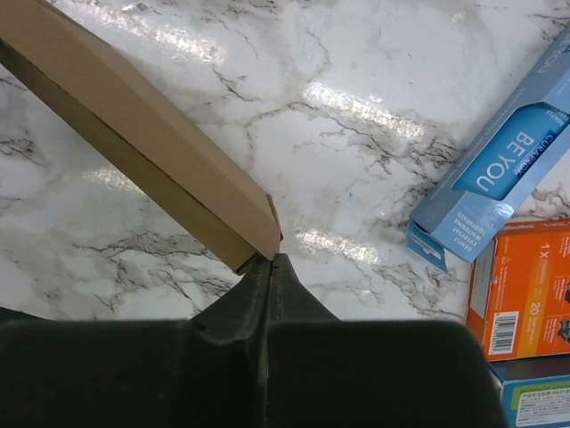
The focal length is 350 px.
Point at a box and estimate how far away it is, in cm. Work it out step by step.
Pixel: (525, 138)
Edge pixels: (482, 131), (540, 180)
Apparent size = √((540 − 482)² + (180 − 131)²) = 76 px
Actual size ≈ 4.6 cm
Depth = focal length × actual size / apparent size = 350 × 4.6 / 76 = 21.2 cm
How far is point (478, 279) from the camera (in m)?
0.253
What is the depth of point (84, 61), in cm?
12.3
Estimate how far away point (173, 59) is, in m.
0.204
